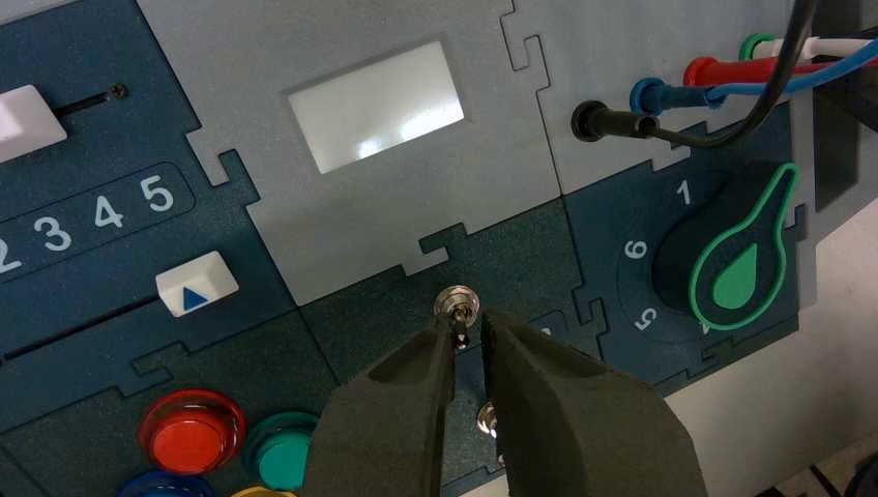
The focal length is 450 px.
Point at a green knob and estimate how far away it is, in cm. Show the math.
Position in the image: (736, 272)
Edges: (712, 328), (730, 180)
Size in pixels = sqrt((730 - 712)^2 + (328 - 180)^2) = 149 px
Actual size: about 5.7 cm
Depth = focal length * actual size / size in pixels = 450 * 5.7 / 149 = 17.2 cm
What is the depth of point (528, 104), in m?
0.146
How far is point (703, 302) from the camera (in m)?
0.163
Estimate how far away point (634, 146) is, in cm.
15.9
